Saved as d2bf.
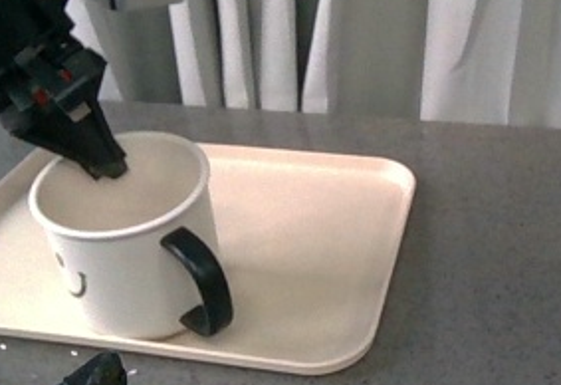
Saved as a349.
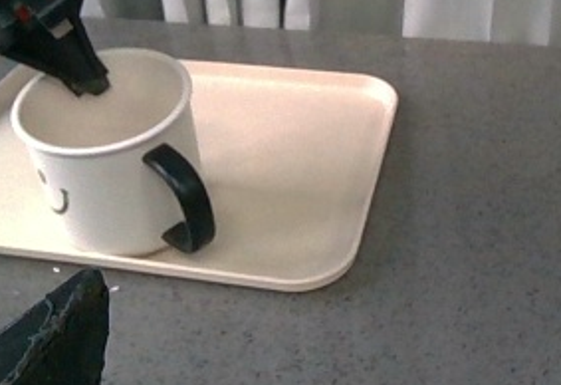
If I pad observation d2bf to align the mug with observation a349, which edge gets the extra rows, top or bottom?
bottom
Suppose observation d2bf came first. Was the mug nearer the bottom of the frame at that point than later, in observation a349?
yes
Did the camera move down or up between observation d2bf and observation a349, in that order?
down
